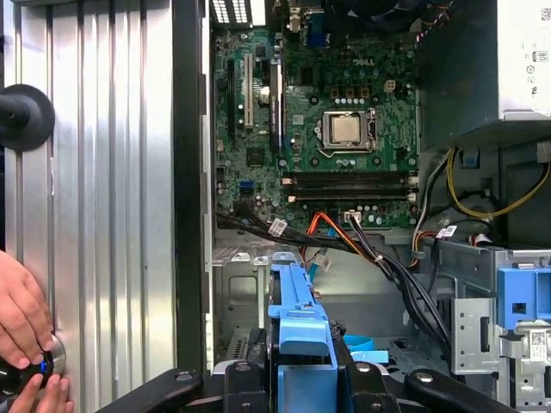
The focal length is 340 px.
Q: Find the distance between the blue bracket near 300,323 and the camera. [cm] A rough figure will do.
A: 13 cm
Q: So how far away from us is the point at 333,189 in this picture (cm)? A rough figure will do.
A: 40 cm
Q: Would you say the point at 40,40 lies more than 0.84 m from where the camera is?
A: no
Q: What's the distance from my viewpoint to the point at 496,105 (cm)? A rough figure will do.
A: 27 cm
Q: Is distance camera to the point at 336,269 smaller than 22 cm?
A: no
